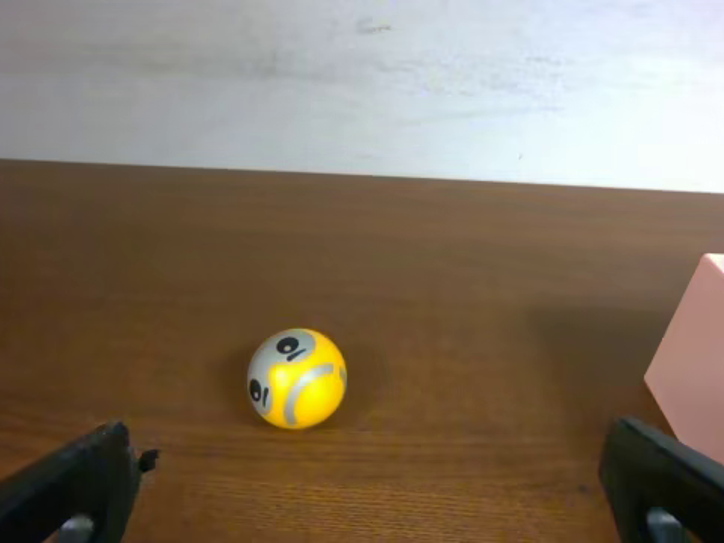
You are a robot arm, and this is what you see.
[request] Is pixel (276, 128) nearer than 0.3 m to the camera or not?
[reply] No
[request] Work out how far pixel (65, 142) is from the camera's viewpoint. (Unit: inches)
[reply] Approx. 25.0 in
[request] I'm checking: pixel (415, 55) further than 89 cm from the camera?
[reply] No
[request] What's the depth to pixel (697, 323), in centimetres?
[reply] Approx. 27.9 cm
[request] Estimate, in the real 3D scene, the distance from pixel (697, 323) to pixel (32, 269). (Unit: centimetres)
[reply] Approx. 51.7 cm
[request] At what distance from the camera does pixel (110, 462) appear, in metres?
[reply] Approx. 0.087 m
